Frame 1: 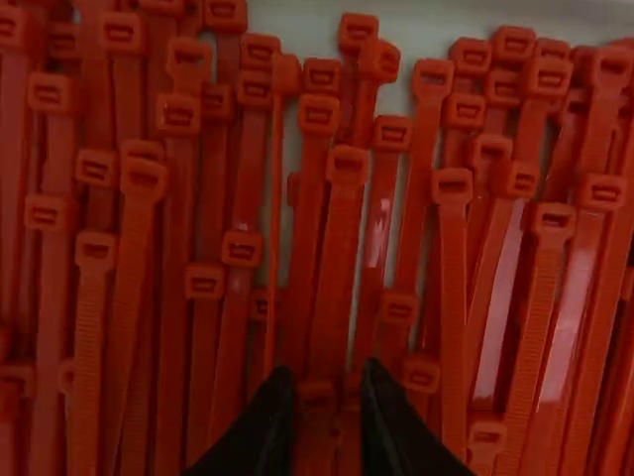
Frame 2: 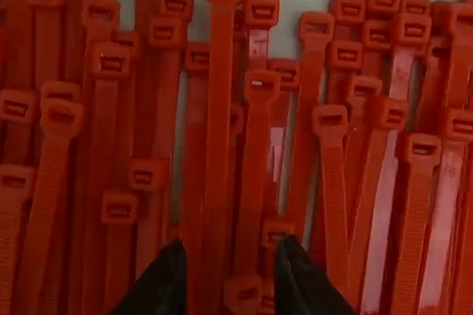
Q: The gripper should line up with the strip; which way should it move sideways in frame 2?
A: right
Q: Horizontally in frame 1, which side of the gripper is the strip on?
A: left
